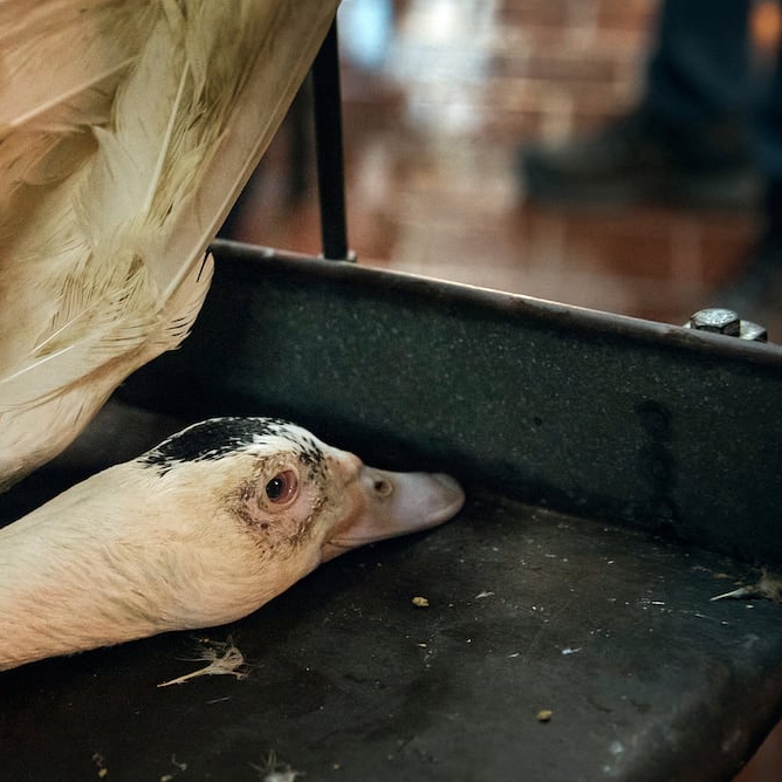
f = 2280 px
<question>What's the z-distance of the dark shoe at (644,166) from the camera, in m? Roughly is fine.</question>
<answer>About 2.68 m.</answer>
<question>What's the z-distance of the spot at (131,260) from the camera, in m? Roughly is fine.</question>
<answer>About 1.28 m.</answer>
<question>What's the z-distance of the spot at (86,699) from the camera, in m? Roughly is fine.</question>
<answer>About 1.25 m.</answer>
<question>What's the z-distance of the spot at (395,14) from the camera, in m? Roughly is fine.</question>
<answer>About 3.08 m.</answer>
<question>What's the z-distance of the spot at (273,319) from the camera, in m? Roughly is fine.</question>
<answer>About 1.41 m.</answer>
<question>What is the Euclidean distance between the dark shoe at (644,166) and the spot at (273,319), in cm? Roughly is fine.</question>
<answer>About 139 cm apart.</answer>
